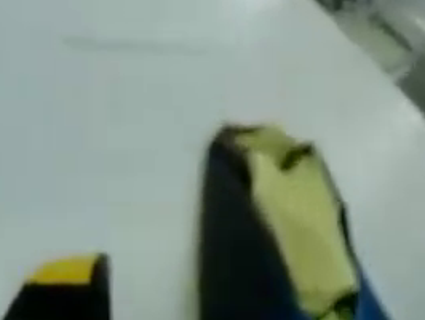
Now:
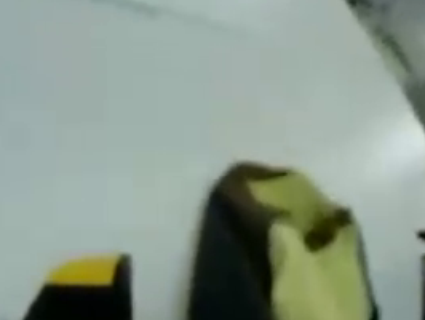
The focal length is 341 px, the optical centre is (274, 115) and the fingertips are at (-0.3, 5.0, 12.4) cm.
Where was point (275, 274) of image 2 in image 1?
[255, 181]
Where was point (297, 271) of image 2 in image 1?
[271, 179]
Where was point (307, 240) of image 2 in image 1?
[280, 166]
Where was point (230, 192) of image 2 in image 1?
[223, 142]
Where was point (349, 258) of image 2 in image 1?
[315, 175]
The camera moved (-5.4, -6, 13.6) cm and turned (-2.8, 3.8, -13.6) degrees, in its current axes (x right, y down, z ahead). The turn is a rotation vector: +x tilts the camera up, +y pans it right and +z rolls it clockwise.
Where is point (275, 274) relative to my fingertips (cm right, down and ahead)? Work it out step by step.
In image 1: (255, 181)
Lens distortion: too large to triangulate
Depth: about 19.4 cm
Right of the camera: about 0.1 cm
Down from the camera: about 9.8 cm
Offset = (right, down, depth) - fingertips = (0.1, 9.8, 19.4) - (-0.3, 5.0, 12.4) = (0.4, 4.8, 7.0) cm
If I closed now, would that point be between the fingertips? no
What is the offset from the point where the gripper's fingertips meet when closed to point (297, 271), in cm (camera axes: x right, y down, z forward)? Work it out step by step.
In image 1: (271, 179)
Lens distortion: too large to triangulate
Depth: about 20.5 cm
Right of the camera: about 1.5 cm
Down from the camera: about 10.1 cm
Offset = (right, down, depth) - fingertips = (1.5, 10.1, 20.5) - (-0.3, 5.0, 12.4) = (1.8, 5.1, 8.1) cm
If I closed now, would that point be between the fingertips? no
